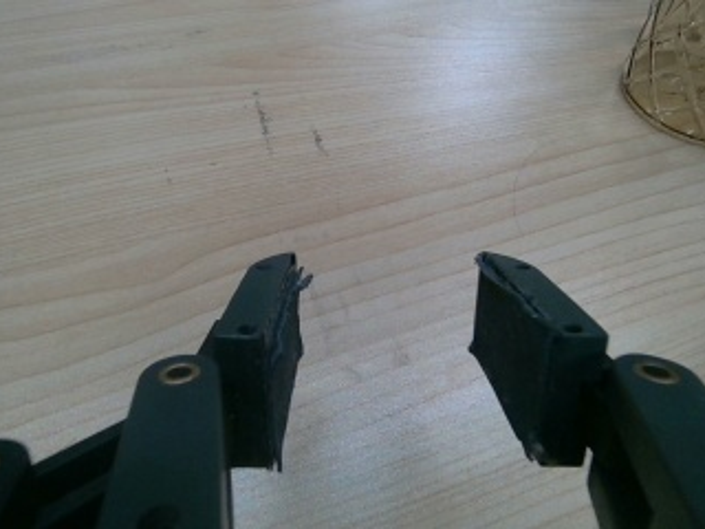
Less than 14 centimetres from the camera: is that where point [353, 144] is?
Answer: no
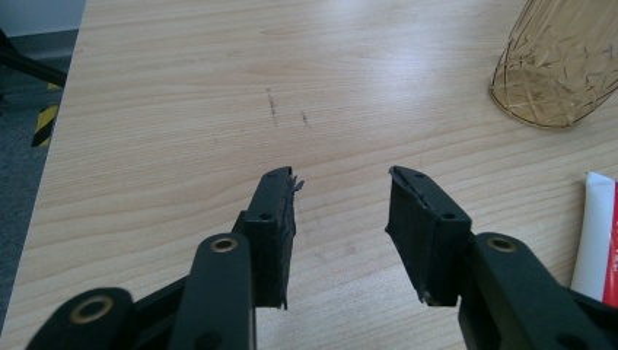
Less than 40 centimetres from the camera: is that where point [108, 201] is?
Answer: yes
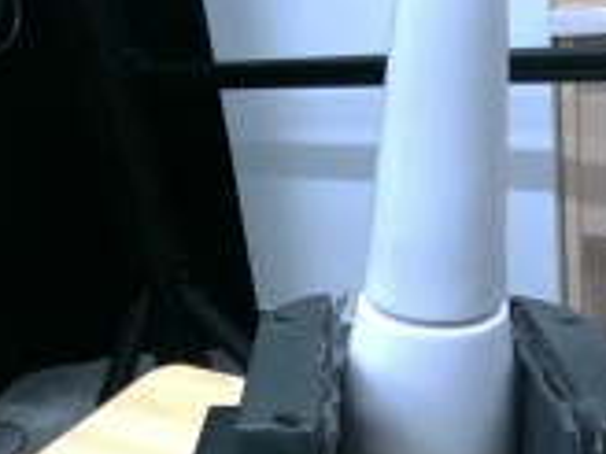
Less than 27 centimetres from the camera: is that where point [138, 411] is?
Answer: no
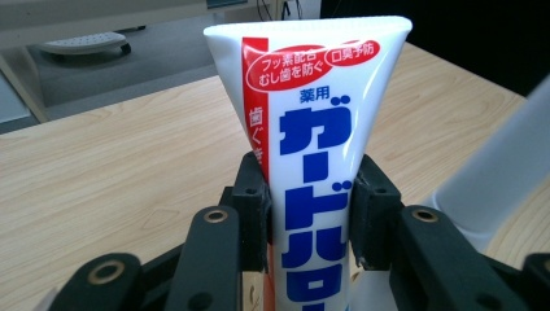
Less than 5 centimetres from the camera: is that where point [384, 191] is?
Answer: no
